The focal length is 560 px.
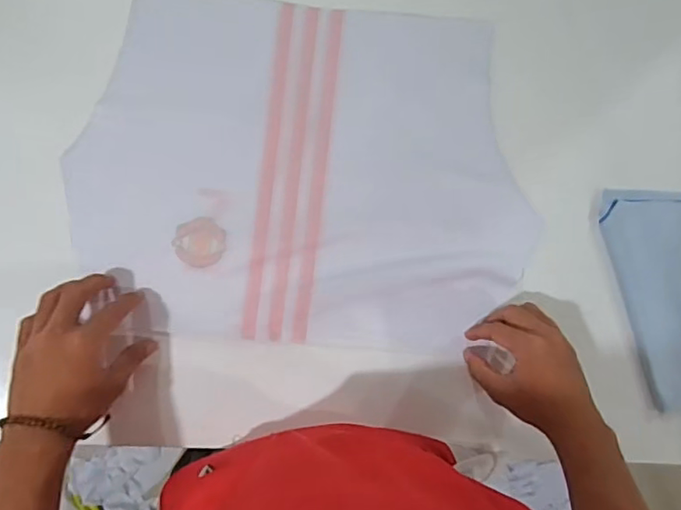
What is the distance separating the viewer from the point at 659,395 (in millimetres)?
598

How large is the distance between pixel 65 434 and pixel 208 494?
4.87 inches

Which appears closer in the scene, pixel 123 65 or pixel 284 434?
pixel 284 434

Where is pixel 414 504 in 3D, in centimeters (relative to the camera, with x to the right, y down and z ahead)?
(4.7, 16.2, 35.5)

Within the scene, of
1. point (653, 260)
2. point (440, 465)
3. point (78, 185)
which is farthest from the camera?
point (653, 260)

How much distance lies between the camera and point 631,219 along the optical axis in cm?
60.4

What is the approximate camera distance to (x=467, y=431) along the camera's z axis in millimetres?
577

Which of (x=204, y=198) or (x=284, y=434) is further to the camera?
(x=204, y=198)

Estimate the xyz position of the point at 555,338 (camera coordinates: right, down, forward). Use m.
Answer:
(0.192, 0.075, 0.496)

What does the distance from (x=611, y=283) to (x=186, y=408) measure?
1.536 ft

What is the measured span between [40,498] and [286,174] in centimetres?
34.9

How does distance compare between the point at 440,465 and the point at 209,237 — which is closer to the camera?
the point at 440,465

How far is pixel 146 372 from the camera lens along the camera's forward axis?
1.788 feet

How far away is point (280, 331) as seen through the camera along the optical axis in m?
0.559

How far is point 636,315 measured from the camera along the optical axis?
1.976ft

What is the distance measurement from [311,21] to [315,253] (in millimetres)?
234

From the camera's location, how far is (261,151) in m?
0.570

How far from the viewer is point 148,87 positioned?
55.3 centimetres

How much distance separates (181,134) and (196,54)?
0.261 feet

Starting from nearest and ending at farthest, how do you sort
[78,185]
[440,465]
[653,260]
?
[440,465] < [78,185] < [653,260]

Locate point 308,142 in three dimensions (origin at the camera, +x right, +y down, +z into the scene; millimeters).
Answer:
(-32, -113, 576)

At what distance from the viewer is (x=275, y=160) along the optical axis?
571 millimetres

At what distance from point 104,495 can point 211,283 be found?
94.5 cm
